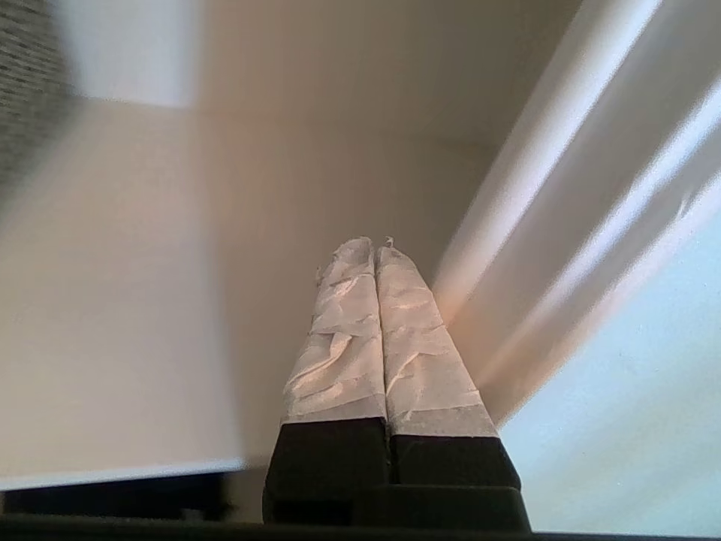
Between pixel column 342, row 173 and pixel column 123, row 220, the more distant from the lens is pixel column 342, row 173.
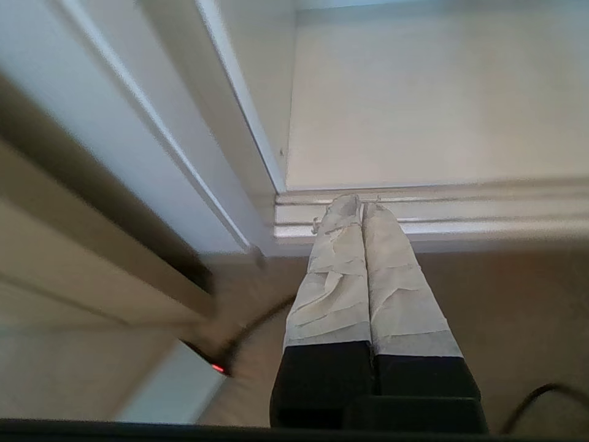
Between pixel column 553, row 167 and pixel column 162, row 134, the more distant from the lens is pixel column 553, row 167.
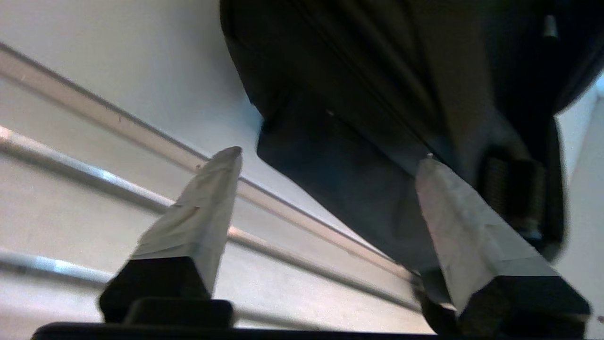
Between pixel column 350, row 292 and pixel column 26, row 142, the more distant from the lens is pixel column 350, row 292.
